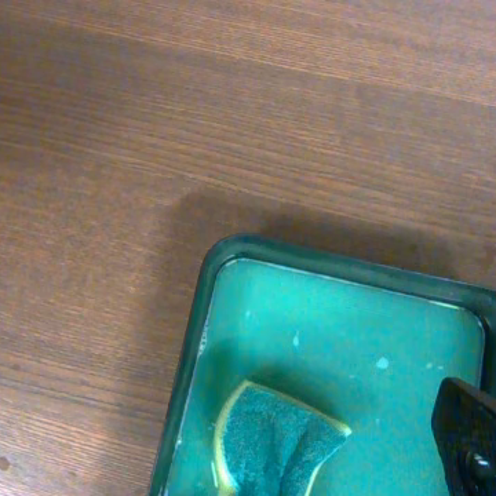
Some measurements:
Aiming the end effector at the green sponge near [279, 438] requires, in the camera image, a move down.
Relative to my fingers, the green sponge near [279, 438] is on my right.
With the gripper as reference, the green tray near [294, 283] sits to the right.
In the gripper's forward direction, the gap from the tips to the green sponge near [279, 438] measures 0.10 meters.
